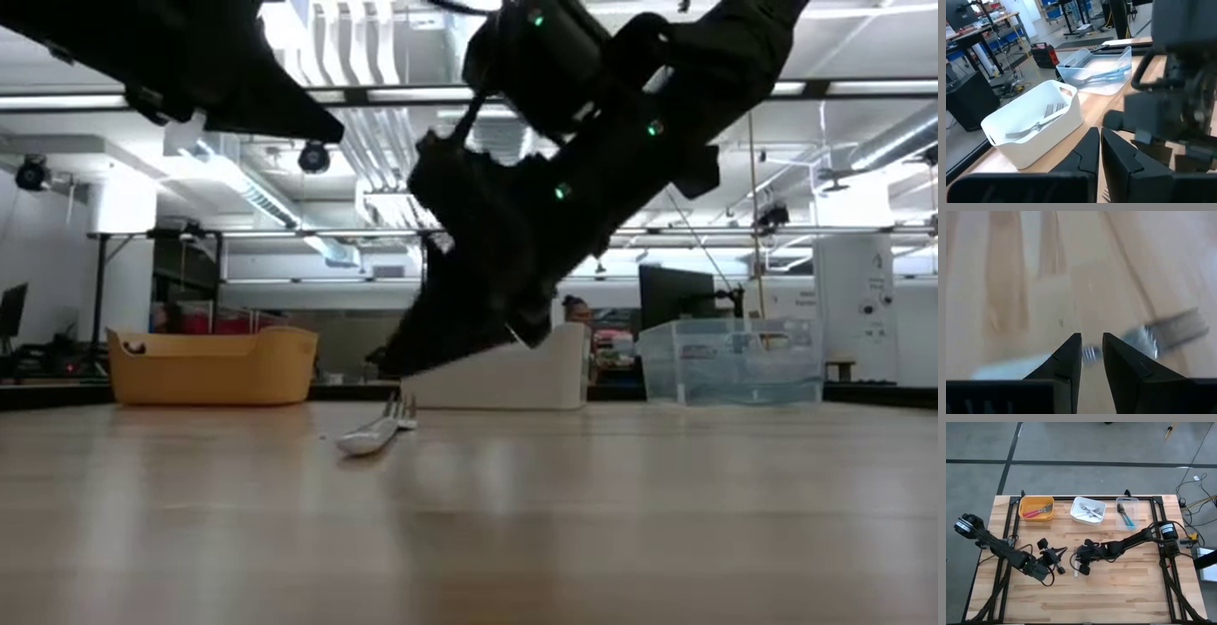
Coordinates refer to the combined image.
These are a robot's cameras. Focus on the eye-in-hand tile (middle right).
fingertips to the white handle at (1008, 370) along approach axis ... 19 mm
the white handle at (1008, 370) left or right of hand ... left
